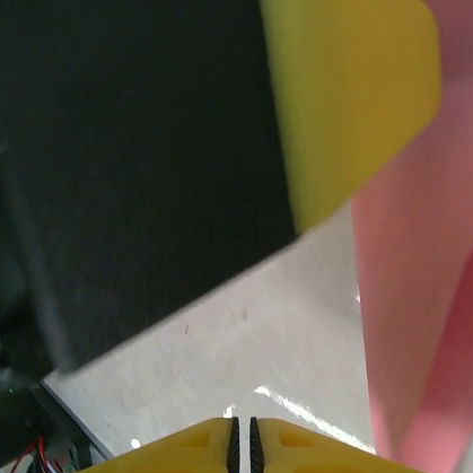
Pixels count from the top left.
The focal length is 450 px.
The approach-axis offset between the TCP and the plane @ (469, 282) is 0.012 m.
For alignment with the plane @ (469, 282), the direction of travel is right.
